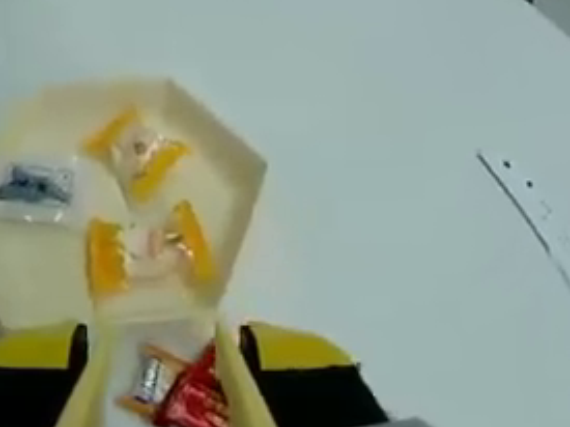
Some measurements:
How far apart, point to point, are pixel (x=30, y=181) and pixel (x=88, y=287)? (Unit: cm) Format: JSON
Answer:
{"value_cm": 8.6}
For this image, determine the depth of pixel (x=374, y=44). (Unit: cm) Format: JSON
Answer:
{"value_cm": 49.9}
Depth-wise, which is further back, pixel (x=289, y=305) or pixel (x=69, y=34)? Format: JSON
Answer:
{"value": "pixel (x=69, y=34)"}
Distance from pixel (x=374, y=44) to pixel (x=438, y=96)? (Unit: cm) Format: JSON
Answer:
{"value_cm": 10.3}
